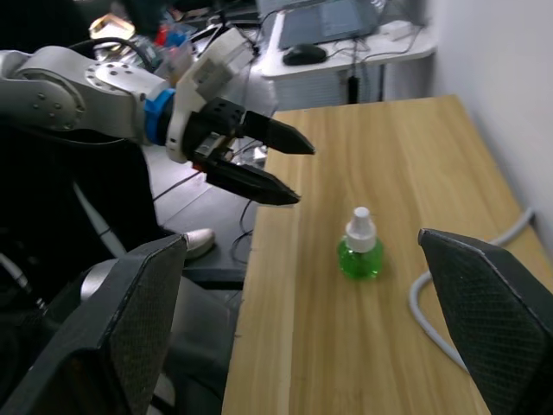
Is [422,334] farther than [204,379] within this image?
No

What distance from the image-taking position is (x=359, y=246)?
308 mm

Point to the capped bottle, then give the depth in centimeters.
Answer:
(359,248), 31.0 centimeters

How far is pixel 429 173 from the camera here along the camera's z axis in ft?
1.388

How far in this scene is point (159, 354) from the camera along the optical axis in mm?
80

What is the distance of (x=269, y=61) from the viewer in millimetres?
822

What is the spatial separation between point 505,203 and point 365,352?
239 mm

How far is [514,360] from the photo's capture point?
0.211ft

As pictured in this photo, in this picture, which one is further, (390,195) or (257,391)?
(390,195)

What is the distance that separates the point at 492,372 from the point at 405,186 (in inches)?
14.44

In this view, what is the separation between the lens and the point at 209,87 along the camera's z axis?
10.17 inches

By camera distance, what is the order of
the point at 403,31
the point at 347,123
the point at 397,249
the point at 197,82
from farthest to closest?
the point at 403,31, the point at 347,123, the point at 397,249, the point at 197,82

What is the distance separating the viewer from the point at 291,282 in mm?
344

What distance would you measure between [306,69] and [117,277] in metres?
0.771

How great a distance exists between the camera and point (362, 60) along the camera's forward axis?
74.4cm

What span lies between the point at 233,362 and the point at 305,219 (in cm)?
17.8

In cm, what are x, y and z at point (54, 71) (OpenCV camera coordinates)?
(-17.6, -11.1, 26.5)

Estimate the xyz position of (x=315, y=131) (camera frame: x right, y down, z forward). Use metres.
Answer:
(0.065, -0.123, 0.532)
